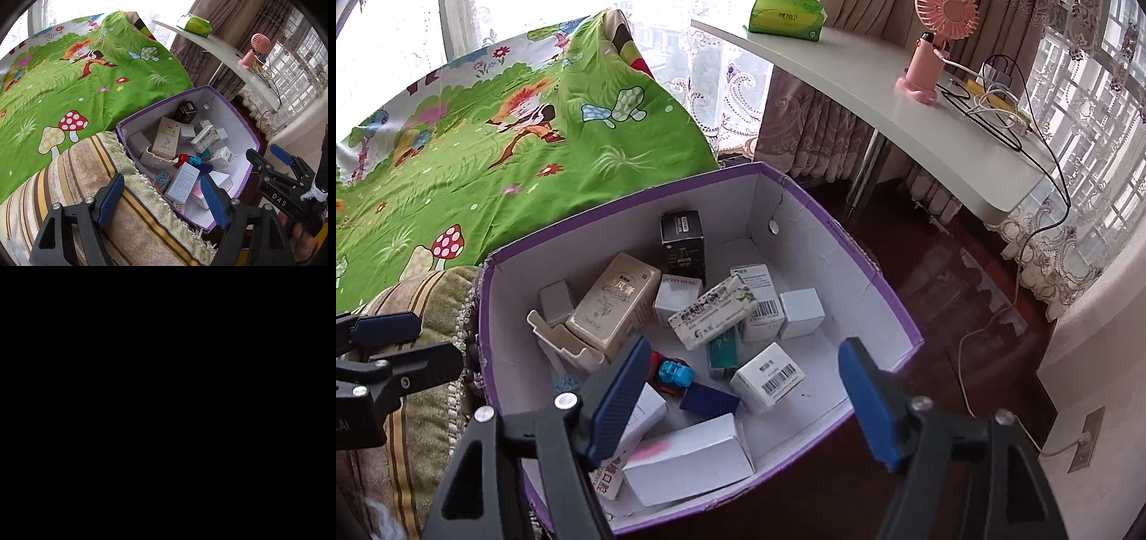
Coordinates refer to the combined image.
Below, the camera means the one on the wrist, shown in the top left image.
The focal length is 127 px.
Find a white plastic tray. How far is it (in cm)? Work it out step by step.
Position in the image: (154, 159)
Edge pixels: (142, 154), (172, 166)
Size in the image = sqrt((172 - 142)^2 + (166 - 154)^2) = 32 px
Real size: about 7.0 cm
Distance = focal length * real size / size in the image = 127 * 7.0 / 32 = 27.8 cm
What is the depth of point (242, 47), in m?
0.800
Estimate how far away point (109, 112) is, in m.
0.211
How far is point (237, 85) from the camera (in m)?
1.120
